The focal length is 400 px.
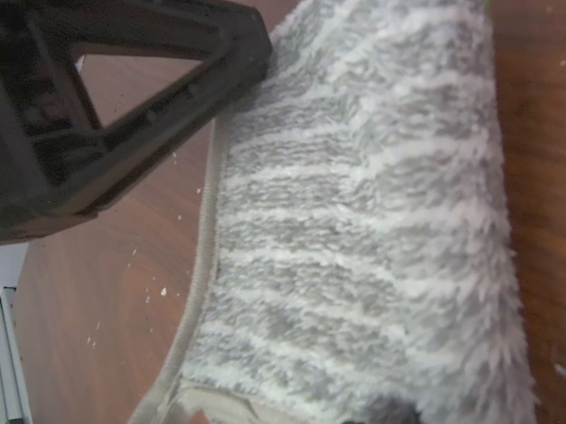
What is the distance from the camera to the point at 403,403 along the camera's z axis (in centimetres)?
8.8

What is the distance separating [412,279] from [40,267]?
17.89 inches

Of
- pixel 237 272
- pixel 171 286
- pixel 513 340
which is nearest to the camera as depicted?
pixel 513 340

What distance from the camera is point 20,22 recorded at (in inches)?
4.81

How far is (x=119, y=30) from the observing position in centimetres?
14.1

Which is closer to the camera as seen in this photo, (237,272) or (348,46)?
(348,46)

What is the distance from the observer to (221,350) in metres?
0.144

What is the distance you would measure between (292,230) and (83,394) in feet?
0.770

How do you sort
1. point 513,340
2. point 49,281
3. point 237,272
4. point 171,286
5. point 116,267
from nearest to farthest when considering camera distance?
point 513,340 → point 237,272 → point 171,286 → point 116,267 → point 49,281

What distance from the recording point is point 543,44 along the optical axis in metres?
0.090

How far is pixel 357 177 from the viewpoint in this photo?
0.354ft

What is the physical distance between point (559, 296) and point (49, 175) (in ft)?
0.413

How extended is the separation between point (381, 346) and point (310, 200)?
0.046m

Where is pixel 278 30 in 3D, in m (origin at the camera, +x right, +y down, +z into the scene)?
(0.000, -0.061, 0.147)

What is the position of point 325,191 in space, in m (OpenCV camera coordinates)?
(0.013, -0.006, 0.118)

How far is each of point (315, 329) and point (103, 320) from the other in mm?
215

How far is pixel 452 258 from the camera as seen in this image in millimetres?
78

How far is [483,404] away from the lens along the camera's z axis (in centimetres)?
7.2

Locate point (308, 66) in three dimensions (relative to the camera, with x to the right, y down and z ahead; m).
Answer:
(0.009, -0.043, 0.127)

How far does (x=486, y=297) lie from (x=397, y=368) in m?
0.029

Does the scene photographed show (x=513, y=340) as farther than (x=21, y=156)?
No

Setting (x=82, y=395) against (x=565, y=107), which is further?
(x=82, y=395)

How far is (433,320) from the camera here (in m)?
0.079
